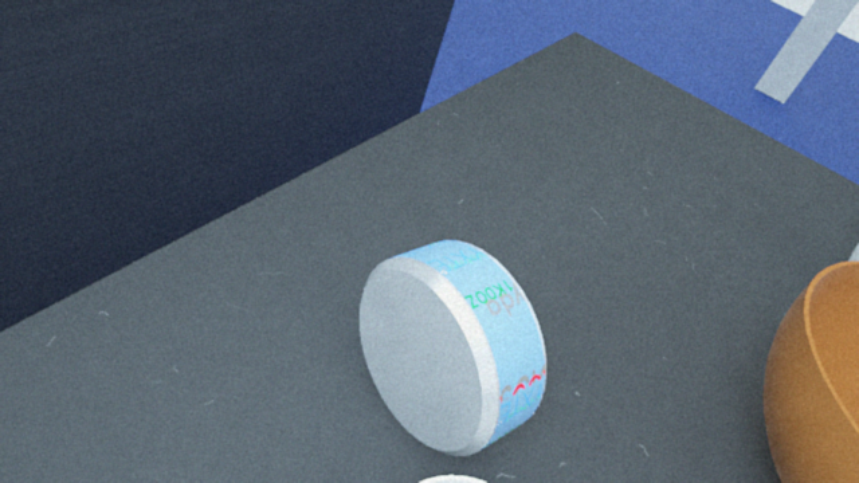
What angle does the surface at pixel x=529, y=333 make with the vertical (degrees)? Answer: 52°
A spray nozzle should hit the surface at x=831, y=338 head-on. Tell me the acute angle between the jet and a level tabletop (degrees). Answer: 28°
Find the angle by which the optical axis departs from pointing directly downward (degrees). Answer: 50°
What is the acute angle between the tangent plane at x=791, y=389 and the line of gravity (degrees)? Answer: 10°
